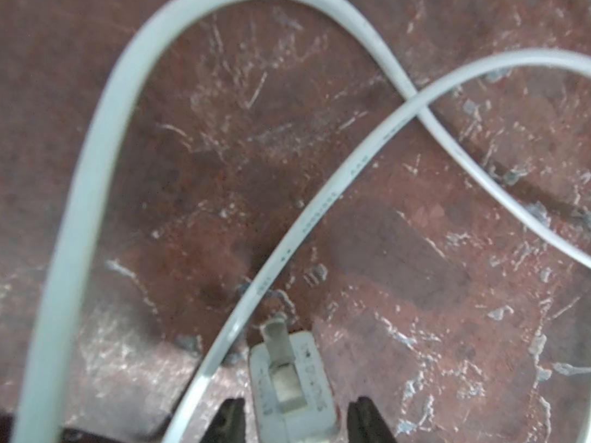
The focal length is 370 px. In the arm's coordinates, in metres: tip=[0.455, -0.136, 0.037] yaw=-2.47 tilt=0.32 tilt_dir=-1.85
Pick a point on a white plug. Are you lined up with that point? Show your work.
White plug: pixel (305, 416)
Going straight down, the gripper lands at: (295, 412)
Error right in the picture ≈ -0.002 m
Error up in the picture ≈ 0.009 m
Picture right, in the arm's axes = (cos(yaw), sin(yaw)) = (cos(-2.47), sin(-2.47)) = (-0.783, -0.622)
Picture up, in the arm's axes = (-sin(yaw), cos(yaw)) = (0.622, -0.783)
Move = error right * picture right + error up * picture up = -0.002 * (-0.783, -0.622) + 0.009 * (0.622, -0.783) = (0.007, -0.006) m
Goal = tip + move = (0.455, -0.136) + (0.007, -0.006) = (0.462, -0.142) m
Length of the move = sqrt(0.007^2 + (-0.006)^2) = 0.009 m
Lined up (within 0.02 m)? 0.009 < 0.02, so yes
